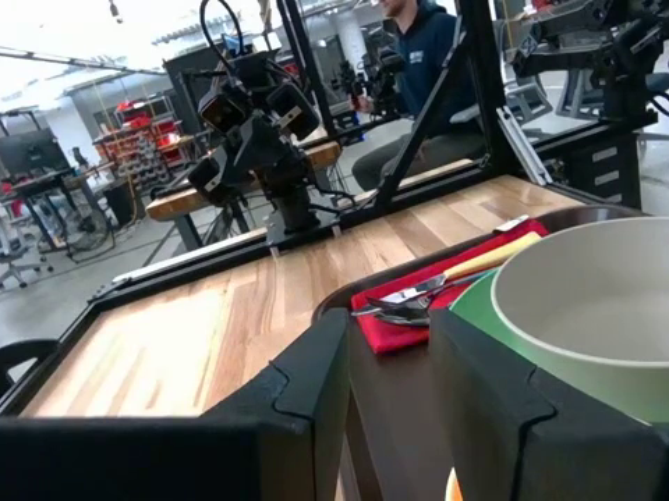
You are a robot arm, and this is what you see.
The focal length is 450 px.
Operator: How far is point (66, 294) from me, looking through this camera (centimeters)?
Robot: Roughly 384.8 cm.
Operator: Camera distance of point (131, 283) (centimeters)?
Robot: Maybe 83.6 cm.
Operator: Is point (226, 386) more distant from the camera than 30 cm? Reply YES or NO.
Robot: YES.
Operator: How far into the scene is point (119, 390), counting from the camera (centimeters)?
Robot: 51.1 cm or so.
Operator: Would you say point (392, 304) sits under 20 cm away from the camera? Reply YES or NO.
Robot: NO.
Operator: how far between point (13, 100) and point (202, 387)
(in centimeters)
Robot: Best guess: 549.2 cm.
